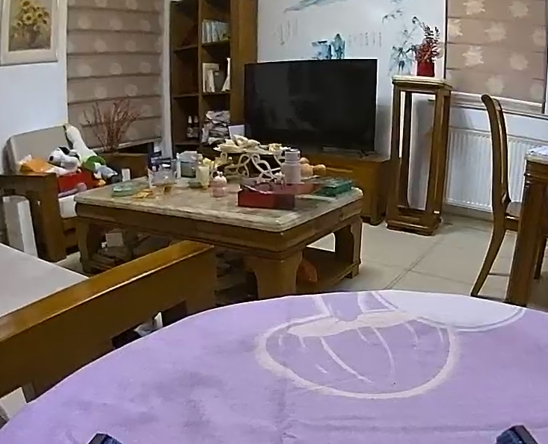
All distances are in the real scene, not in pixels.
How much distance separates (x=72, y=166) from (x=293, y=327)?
3.253m

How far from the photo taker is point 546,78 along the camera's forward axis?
3.084 metres

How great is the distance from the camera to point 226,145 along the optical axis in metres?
2.608

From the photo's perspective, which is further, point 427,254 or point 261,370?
point 427,254

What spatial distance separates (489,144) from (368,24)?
1484mm

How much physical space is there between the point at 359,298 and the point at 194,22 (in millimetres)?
4602

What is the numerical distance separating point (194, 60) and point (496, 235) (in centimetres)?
353.9

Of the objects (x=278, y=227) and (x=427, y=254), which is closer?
(x=278, y=227)

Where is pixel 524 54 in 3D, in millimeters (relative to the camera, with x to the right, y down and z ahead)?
(1913, -1427, 3143)

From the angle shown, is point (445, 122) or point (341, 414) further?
point (445, 122)

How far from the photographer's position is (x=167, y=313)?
1.087 m

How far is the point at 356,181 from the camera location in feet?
11.520

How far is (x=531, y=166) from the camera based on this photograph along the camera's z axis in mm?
1752

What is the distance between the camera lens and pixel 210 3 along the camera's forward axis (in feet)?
13.999

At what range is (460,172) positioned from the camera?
3541 mm

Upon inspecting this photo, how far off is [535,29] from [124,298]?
3598 millimetres

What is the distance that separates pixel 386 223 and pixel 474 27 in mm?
1818

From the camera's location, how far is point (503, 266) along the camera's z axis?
8.290 ft

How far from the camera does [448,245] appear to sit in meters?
3.016

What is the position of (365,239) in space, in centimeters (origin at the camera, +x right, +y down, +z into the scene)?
(62.5, 11.2, 315.6)

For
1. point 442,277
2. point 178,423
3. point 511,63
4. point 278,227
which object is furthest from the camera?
point 511,63

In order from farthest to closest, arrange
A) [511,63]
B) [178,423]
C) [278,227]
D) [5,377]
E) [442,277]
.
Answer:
1. [511,63]
2. [442,277]
3. [278,227]
4. [5,377]
5. [178,423]

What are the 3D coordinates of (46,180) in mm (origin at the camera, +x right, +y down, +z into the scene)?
(-1500, -329, 2824)
